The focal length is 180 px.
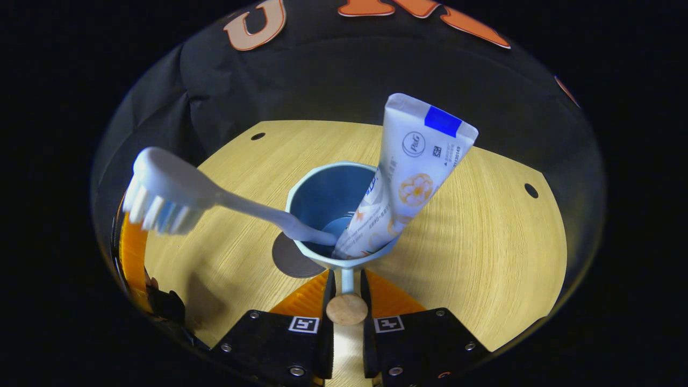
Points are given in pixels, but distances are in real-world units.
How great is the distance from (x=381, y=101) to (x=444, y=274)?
1.497 feet

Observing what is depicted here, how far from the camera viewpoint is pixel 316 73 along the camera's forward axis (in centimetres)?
35.4

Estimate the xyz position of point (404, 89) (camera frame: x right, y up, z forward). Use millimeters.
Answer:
(143, 301, 324)

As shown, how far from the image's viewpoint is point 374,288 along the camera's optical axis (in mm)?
98

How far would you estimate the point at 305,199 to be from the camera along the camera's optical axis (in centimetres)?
14.4

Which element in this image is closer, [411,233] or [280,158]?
[411,233]

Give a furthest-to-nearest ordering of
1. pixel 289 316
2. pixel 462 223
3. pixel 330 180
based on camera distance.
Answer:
1. pixel 462 223
2. pixel 330 180
3. pixel 289 316

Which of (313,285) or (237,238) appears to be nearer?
(313,285)

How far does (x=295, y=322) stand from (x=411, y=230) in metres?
0.204

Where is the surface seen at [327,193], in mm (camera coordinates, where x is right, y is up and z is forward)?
(-17, 5, 161)

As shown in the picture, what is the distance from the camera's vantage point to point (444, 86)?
0.865 ft

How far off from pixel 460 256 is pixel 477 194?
149 millimetres

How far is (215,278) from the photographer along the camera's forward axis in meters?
0.178

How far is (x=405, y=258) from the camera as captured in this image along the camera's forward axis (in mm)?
194

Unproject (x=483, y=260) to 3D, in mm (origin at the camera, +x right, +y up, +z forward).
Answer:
(197, -102, 171)

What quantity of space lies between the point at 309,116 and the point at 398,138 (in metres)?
0.546

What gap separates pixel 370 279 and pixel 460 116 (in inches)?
17.63

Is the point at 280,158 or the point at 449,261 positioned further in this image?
the point at 280,158

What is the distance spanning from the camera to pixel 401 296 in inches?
3.31

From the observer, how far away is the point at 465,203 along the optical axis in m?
0.241

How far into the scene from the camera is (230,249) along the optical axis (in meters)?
0.216

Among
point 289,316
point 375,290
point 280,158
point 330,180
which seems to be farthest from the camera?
point 280,158

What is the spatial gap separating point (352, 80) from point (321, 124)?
18.1 cm
